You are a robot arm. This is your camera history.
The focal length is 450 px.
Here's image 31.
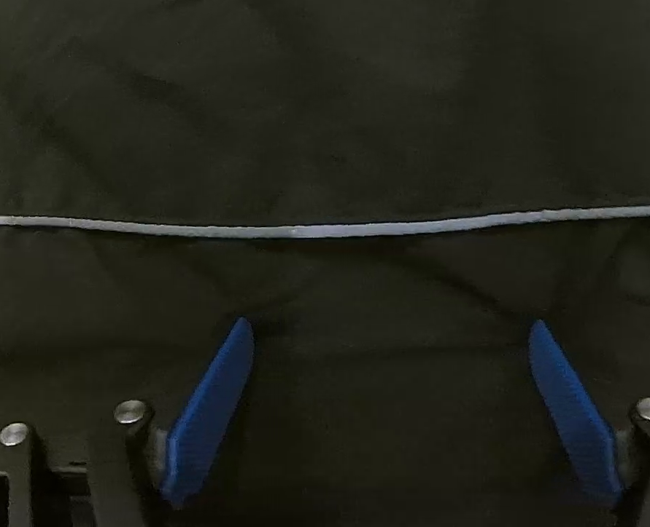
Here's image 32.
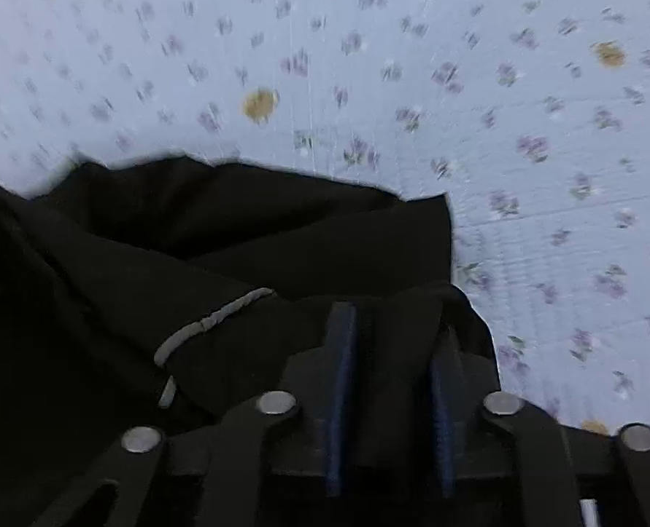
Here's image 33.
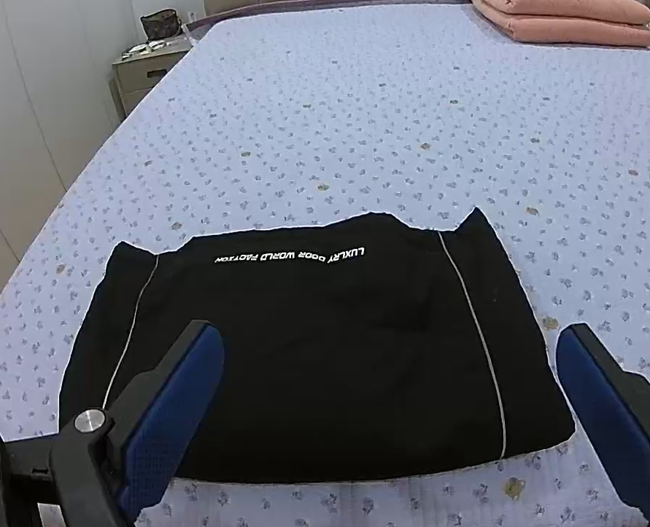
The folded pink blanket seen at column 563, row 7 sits 110.7 centimeters from the camera.
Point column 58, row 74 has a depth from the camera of 151.1 centimeters.
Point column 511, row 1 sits 115.5 centimeters from the camera.
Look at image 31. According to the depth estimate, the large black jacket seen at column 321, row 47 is 12.9 centimeters from the camera.
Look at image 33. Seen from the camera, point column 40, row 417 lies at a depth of 44.4 centimeters.
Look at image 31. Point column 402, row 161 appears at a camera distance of 12.3 centimeters.
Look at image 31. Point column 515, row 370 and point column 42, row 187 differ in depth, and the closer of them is point column 515, row 370.
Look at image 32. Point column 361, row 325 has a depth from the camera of 10.8 centimeters.
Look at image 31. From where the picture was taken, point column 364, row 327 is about 12.6 centimeters away.
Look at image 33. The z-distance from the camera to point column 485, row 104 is 86.1 centimeters.
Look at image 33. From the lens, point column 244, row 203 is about 69.4 centimeters away.
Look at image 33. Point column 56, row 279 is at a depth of 61.0 centimeters.
